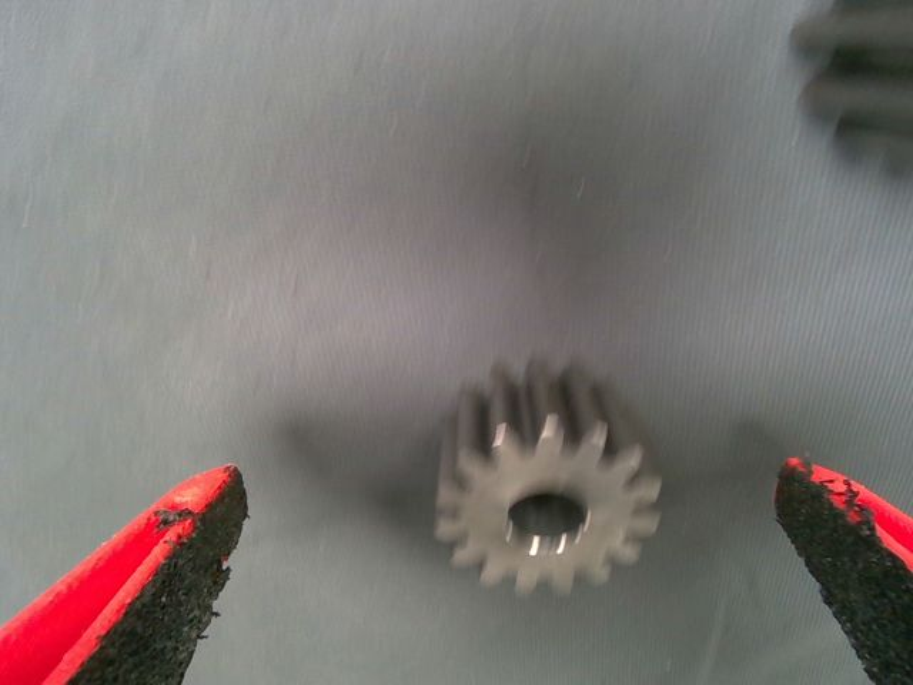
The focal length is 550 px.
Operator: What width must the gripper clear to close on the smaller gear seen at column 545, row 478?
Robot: That'd be about 4.1 centimeters.
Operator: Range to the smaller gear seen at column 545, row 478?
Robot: Roughly 9.9 centimeters.
